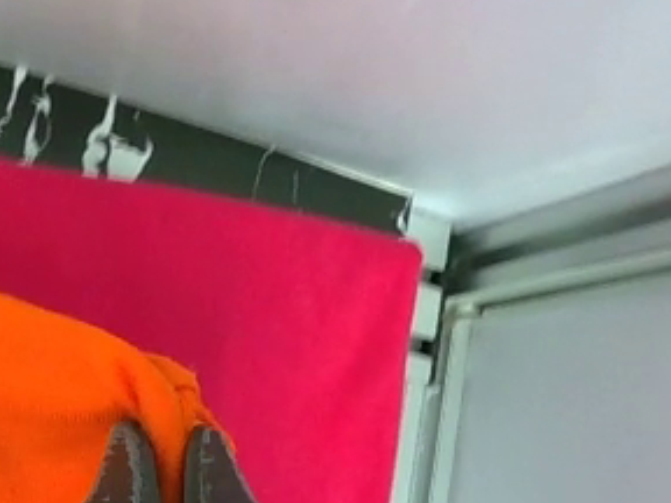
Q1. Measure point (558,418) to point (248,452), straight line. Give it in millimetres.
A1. Approximately 131 mm.

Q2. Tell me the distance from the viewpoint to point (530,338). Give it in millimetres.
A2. Approximately 377 mm.

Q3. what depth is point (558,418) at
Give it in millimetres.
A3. Approximately 352 mm.

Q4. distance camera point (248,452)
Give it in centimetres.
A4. Approximately 27.8 cm.

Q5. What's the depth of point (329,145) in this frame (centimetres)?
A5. Approximately 34.0 cm.

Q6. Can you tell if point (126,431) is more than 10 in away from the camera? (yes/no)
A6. No.

